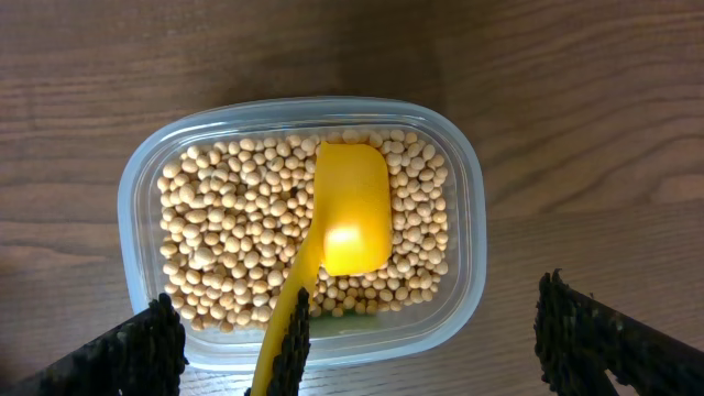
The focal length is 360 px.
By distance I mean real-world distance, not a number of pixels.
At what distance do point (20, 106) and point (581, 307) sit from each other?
0.290 meters

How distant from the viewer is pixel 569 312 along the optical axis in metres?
0.079

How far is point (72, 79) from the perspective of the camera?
0.689 ft

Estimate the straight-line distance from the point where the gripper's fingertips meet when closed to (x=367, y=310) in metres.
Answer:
0.086

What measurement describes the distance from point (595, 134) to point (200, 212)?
0.245 metres

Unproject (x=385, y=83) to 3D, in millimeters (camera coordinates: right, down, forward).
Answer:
(23, -70, 222)

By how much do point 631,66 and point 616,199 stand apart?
87mm

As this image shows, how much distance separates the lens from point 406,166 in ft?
0.553

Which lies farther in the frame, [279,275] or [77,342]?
[77,342]

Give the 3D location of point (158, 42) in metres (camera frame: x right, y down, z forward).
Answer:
(-0.113, -0.092, 0.211)

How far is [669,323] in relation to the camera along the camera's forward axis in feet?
0.816

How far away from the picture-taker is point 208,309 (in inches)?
6.64

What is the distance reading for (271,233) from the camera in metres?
0.170

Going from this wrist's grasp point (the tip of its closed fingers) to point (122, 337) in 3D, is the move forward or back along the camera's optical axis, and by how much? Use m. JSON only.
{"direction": "back", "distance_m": 0.018}

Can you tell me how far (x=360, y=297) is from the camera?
0.181 metres

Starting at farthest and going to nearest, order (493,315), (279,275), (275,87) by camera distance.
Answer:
(493,315)
(275,87)
(279,275)

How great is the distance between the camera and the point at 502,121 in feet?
0.749

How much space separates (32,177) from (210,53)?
0.433ft

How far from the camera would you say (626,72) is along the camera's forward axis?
0.230 m

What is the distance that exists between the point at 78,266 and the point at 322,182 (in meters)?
0.177

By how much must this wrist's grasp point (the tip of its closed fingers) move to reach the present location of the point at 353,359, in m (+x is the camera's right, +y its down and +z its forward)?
(0.002, 0.041, 0.070)

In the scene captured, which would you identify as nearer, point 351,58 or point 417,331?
point 417,331

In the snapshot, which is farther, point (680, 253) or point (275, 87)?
point (680, 253)

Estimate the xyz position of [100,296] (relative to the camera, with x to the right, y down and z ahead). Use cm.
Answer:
(-15.7, 6.4, 22.4)

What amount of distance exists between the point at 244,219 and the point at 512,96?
7.11 inches

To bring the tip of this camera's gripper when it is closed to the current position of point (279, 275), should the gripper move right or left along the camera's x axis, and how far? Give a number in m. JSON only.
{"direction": "left", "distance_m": 0.033}

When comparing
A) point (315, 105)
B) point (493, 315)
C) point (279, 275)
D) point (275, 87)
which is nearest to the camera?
point (315, 105)
